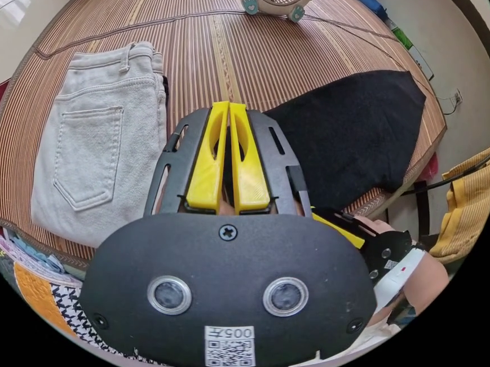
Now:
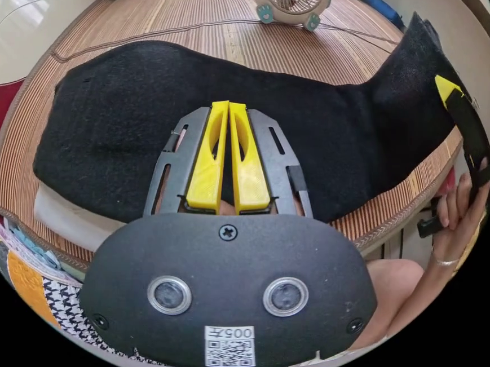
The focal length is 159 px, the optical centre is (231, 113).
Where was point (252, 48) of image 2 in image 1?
[238, 39]
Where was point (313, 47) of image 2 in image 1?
[297, 38]
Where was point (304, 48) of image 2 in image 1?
[288, 39]
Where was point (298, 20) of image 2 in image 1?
[282, 11]
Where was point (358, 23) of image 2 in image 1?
[341, 14]
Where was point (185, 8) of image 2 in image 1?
out of view
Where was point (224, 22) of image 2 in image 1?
[209, 13]
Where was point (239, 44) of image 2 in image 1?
[225, 35]
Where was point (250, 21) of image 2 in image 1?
[235, 11]
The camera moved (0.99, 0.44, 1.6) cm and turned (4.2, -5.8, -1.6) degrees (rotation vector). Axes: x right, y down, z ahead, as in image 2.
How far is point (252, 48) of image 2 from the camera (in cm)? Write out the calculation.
Same point in image 1: (238, 39)
Lens distortion: small
Without the rotation = (238, 39) rotated by (-4.2, 5.8, 1.6) degrees = (256, 53)
Parallax in y = 53 - 48 = 5 px, too small to triangulate
Estimated depth ≈ 44.6 cm
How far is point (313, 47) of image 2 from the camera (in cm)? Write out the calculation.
Same point in image 1: (297, 38)
Lens distortion: too large to triangulate
Estimated depth ≈ 46.8 cm
